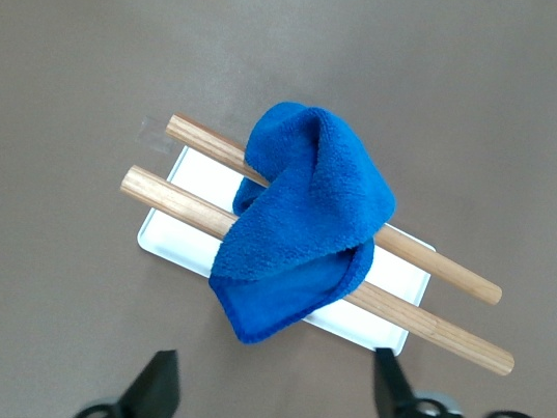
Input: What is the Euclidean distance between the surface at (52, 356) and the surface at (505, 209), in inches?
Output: 16.3
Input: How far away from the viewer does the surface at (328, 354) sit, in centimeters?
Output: 33.9
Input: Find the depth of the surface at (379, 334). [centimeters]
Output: 34.4
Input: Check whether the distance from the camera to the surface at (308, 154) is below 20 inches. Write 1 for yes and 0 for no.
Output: 1
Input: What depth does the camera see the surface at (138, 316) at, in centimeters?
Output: 31.8
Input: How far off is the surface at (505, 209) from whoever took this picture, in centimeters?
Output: 38.3
